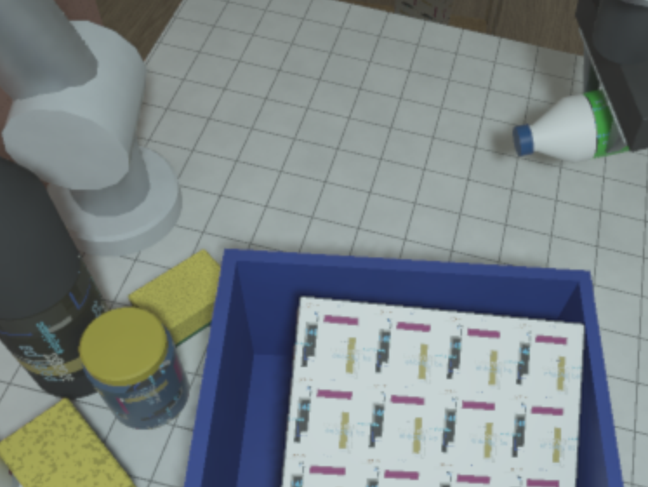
1. Find the distance between pixel (252, 437) and pixel (306, 155). I need it in m. Number only.
0.355
2. So how far away from us is the bottle at (2, 251) in this picture? I need it in m. Number only.
0.494
3. What depth would a depth sensor at the camera report for the sponge at (66, 472)? I need it in m. Number only.
0.605
4. Assess if pixel (79, 376) is at a larger distance from the camera than pixel (306, 155).
No
5. the depth at the jar at (134, 367)? I need it in m. Number only.
0.578
6. Does pixel (362, 446) lie farther from the camera than pixel (572, 303)?
No
